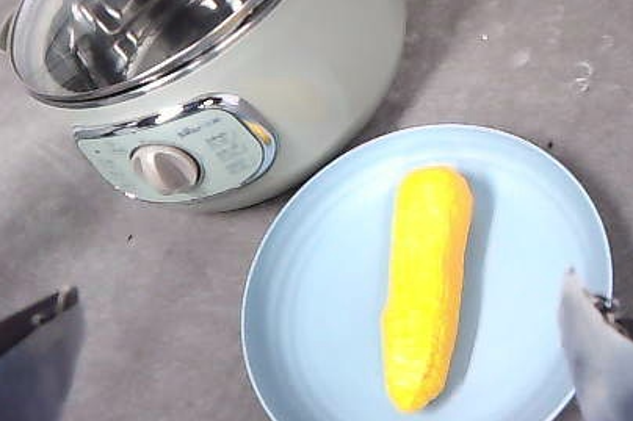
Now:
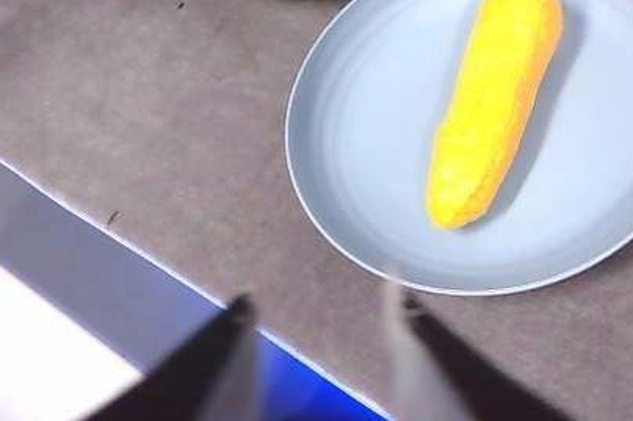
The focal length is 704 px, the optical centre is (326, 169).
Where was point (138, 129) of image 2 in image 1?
[103, 367]
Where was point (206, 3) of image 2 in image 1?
[153, 231]
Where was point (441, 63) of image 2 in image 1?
[375, 249]
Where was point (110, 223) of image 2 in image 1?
out of view
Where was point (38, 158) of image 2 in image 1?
hidden
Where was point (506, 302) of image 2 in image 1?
out of view
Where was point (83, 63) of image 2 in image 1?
hidden
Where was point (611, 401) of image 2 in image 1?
out of view
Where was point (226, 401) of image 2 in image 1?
on the gripper
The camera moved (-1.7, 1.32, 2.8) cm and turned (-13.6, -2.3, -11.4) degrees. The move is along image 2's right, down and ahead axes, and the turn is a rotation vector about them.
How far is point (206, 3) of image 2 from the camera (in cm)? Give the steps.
Match in image 1: (153, 231)
Lens distortion: small
Corrected for the turn = (153, 231) rotated by (13.6, 2.3, 11.4) degrees = (188, 31)
Parallax in y = 31 − 3 = 28 px
Pixels from centre = 31 − 169 = -138 px
Depth = (focal length × move down − pixels from centre × move ahead) ÷ parallax = (704 × 1.32 − (-138) × 2.8) ÷ 28 = (929.28 − (-386.4)) ÷ 28 = 1315.68 ÷ 28 = 47.0 cm
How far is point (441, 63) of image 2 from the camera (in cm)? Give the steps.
Match in image 1: (375, 249)
Lens distortion: small
Corrected for the turn = (375, 249) rotated by (13.6, 2.3, 11.4) degrees = (403, 93)
Parallax in x = 403 − 441 = -38 px
Pixels from centre = 403 − 326 = 77 px
Depth = (focal length × move right − pixels from centre × move ahead) ÷ parallax = (704 × (-1.7) − 77 × 2.8) ÷ (-38) = (-1196.8 − 215.6) ÷ (-38) = -1412.4 ÷ (-38) = 37.2 cm
